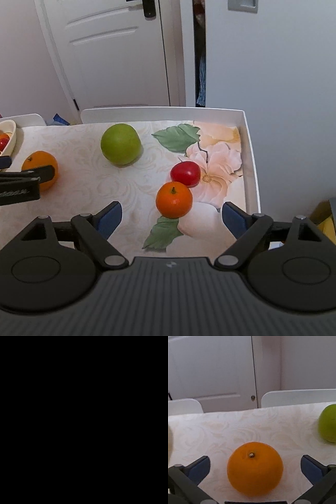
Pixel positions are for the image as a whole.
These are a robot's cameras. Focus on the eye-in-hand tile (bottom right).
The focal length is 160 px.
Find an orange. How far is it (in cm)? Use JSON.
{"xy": [255, 469], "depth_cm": 14.9}
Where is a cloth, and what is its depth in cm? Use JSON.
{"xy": [236, 427], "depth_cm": 24.9}
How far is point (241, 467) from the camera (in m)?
0.15
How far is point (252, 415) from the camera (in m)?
0.27
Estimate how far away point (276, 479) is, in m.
0.16
